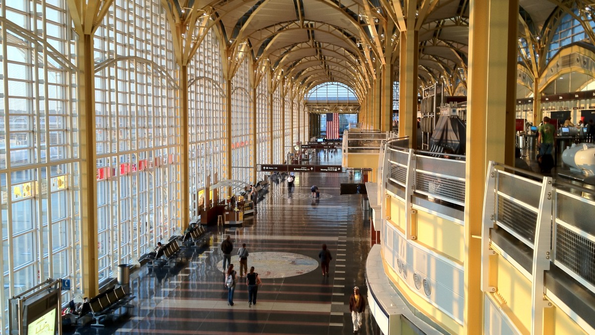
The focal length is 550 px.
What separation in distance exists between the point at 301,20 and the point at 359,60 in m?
19.4

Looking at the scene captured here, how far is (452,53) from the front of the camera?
2260 inches

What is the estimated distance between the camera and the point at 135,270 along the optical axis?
2333cm

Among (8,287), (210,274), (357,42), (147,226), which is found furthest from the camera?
(357,42)

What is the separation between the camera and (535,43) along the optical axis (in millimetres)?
39656

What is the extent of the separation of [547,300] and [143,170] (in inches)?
904

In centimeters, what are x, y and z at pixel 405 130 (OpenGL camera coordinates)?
(397, 135, -2009)

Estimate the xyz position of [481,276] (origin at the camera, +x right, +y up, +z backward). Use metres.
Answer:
(2.33, -1.38, -6.91)

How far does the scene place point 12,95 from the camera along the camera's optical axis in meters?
15.6

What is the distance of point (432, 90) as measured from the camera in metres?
19.8

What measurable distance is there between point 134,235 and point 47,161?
8.68 m

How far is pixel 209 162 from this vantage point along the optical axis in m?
38.2

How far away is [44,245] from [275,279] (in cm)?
847

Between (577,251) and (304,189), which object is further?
(304,189)

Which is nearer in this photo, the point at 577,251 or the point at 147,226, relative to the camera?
the point at 577,251

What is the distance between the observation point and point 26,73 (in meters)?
16.4

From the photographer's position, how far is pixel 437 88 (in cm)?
1850

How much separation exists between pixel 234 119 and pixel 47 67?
28889mm

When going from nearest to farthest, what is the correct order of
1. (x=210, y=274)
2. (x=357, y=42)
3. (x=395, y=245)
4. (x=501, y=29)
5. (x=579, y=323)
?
(x=579, y=323) < (x=501, y=29) < (x=395, y=245) < (x=210, y=274) < (x=357, y=42)

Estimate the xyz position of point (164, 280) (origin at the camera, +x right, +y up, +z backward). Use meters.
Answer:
(-5.24, -4.44, -21.53)

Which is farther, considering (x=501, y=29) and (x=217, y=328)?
(x=217, y=328)

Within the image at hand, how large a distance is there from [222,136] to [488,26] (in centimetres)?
3500

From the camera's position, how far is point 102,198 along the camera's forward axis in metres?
21.6
